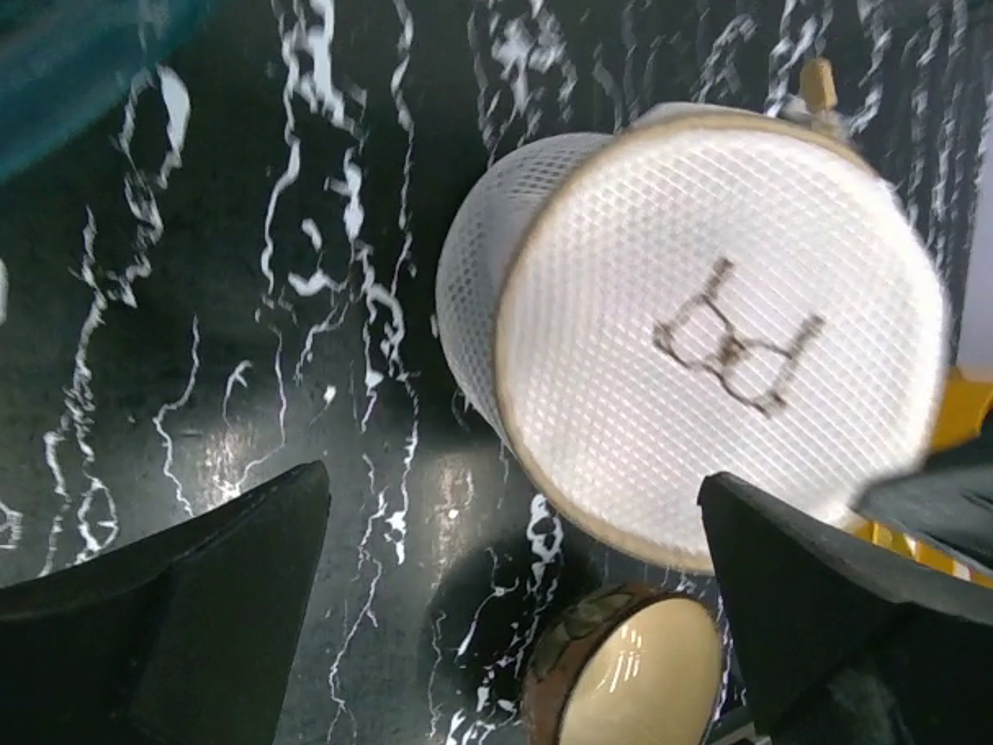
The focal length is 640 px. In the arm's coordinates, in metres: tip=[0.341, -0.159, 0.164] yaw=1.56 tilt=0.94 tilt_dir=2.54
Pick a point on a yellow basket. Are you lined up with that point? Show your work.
Yellow basket: at (972, 393)
Where the gripper would land if lowered straight down: (298, 404)
Offset right in the image: about 0.430 m
Offset up in the image: about -0.009 m
Image right, in the arm's axes = (cos(yaw), sin(yaw)) = (cos(1.56), sin(1.56)) = (0.011, 1.000)
Image up, in the arm's axes = (-sin(yaw), cos(yaw)) = (-1.000, 0.011)
Move = offset right * image right + offset up * image up = 0.430 * (0.011, 1.000) + (-0.009) * (-1.000, 0.011) = (0.014, 0.430) m
Goal = tip + move = (0.341, -0.159) + (0.014, 0.430) = (0.355, 0.271) m
Distance to move = sqrt(0.014^2 + 0.430^2) = 0.430 m
Lined up (within 0.02 m)? 0.430 >= 0.02, so no
